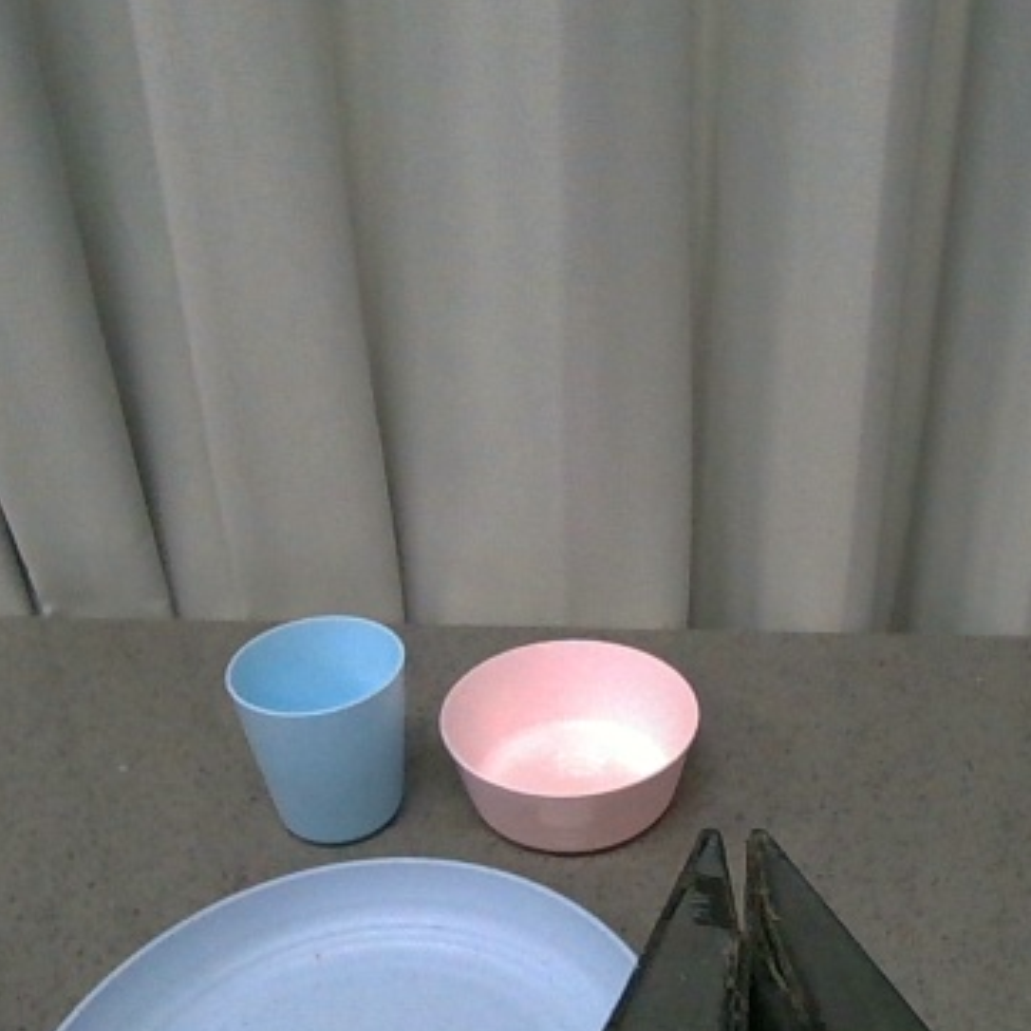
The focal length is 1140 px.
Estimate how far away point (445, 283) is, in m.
0.583
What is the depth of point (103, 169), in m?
0.571
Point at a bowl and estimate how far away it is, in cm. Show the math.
Position in the image: (568, 733)
Edge pixels: (448, 747), (687, 747)
Size in the image = 687 - 448 = 239 px
Physical size: about 11.2 cm
Depth = focal length * physical size / size in the image = 1140 * 11.2 / 239 = 53.4 cm
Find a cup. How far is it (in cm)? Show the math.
Position in the image: (314, 687)
Edge pixels: (314, 619), (314, 841)
Size in the image = 841 - 619 = 222 px
Physical size: about 10.1 cm
Depth = focal length * physical size / size in the image = 1140 * 10.1 / 222 = 51.9 cm
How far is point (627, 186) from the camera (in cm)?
55.3
